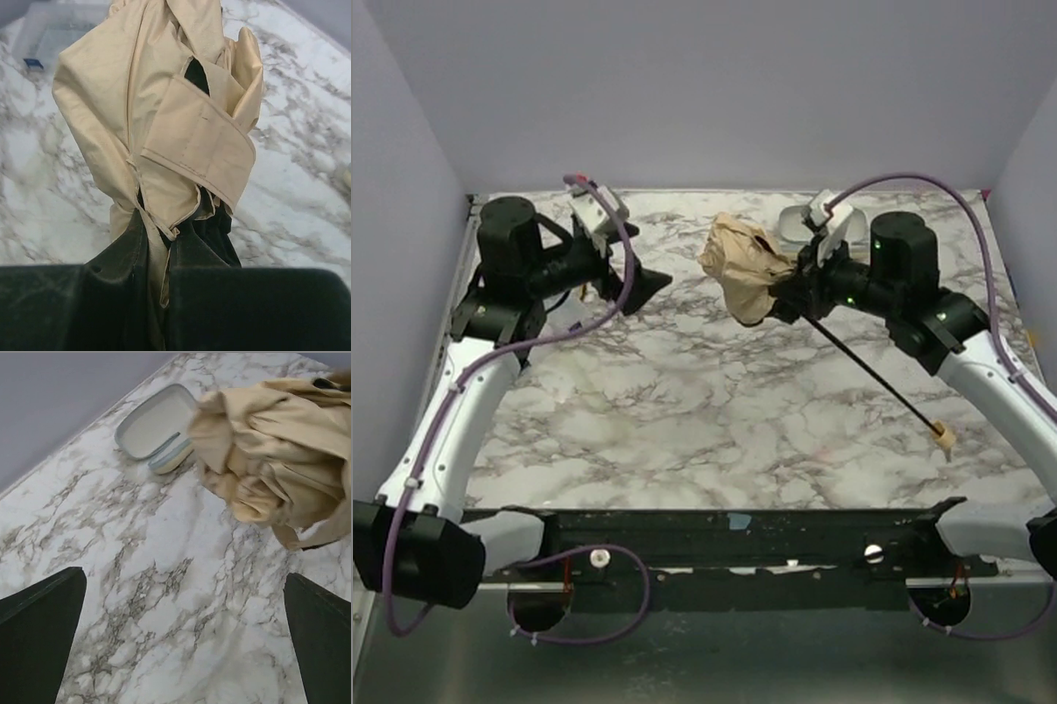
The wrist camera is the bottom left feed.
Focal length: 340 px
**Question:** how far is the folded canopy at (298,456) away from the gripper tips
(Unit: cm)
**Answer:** Around 9.7 cm, I'd say.

